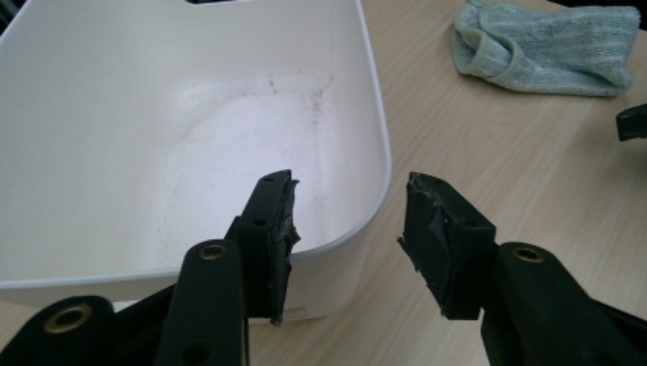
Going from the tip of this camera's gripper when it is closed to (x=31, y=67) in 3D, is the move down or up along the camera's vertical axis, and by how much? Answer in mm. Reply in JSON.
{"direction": "up", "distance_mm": 77}

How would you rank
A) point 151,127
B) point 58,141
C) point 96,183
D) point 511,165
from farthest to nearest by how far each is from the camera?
point 151,127 → point 511,165 → point 96,183 → point 58,141

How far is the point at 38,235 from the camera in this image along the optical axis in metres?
0.19

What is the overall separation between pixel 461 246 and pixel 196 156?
0.28m

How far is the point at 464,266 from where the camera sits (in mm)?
77

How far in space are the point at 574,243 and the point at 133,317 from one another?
11.43 inches

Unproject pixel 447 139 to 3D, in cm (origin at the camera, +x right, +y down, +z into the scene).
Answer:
(11.4, -4.0, 30.4)

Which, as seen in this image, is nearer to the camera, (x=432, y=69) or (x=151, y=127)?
(x=151, y=127)

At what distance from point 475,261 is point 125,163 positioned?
0.28m

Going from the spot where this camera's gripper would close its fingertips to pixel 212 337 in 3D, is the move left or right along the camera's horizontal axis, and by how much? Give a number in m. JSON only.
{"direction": "left", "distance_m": 0.026}

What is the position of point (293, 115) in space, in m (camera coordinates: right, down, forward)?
(-0.030, -0.068, 0.330)

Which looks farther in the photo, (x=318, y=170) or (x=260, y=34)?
(x=260, y=34)

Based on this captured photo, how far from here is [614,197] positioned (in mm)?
264

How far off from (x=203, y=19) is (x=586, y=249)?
37.3 centimetres

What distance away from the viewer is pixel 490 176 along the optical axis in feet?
0.92

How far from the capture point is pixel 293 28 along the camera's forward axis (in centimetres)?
31.6

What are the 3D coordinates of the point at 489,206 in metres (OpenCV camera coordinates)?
(0.133, 0.019, 0.266)

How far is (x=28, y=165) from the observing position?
0.19m

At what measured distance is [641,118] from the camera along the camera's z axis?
9.84 inches

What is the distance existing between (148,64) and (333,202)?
21.8 centimetres

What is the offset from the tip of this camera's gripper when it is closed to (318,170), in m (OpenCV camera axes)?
(-0.014, -0.019, 0.181)

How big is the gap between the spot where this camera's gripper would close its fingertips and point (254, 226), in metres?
0.05

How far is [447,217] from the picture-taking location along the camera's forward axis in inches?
3.20

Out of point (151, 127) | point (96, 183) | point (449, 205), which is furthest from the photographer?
point (151, 127)

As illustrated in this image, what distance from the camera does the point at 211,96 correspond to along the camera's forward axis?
1.149ft

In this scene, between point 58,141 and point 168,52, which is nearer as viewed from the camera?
point 58,141

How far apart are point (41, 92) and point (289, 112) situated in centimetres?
19.1
